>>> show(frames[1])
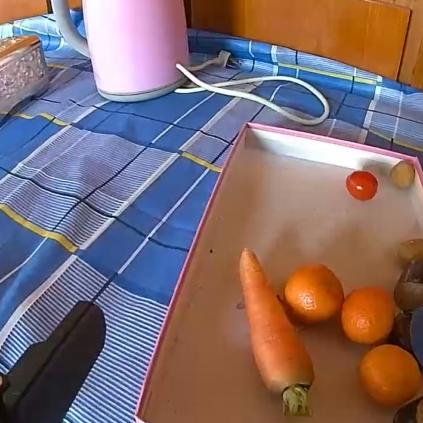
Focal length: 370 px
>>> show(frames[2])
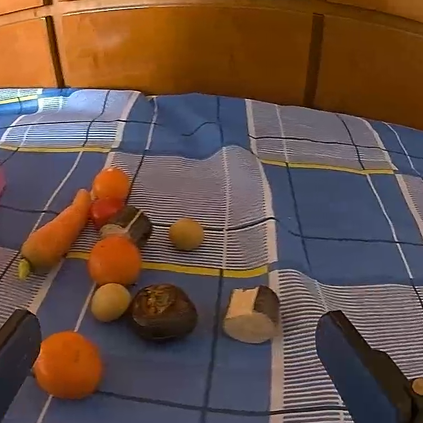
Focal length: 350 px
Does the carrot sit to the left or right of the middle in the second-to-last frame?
Right

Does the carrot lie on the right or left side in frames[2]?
Left

